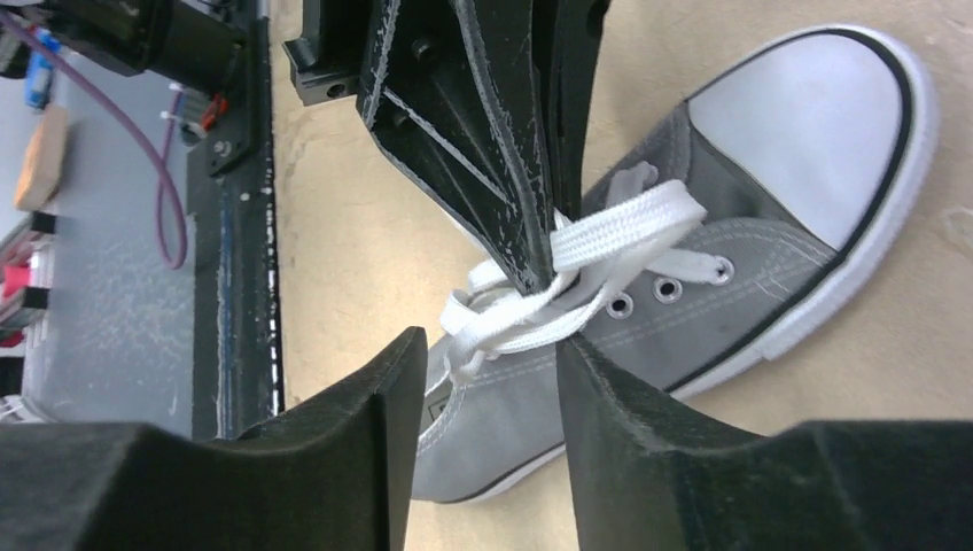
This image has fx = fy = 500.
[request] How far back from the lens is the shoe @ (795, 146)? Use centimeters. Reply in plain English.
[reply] Roughly 14.7 cm from the viewpoint.
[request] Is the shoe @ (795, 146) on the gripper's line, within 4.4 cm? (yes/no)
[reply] no
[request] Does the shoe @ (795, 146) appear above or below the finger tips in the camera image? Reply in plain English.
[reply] The shoe @ (795, 146) appears above the finger tips in the camera image.
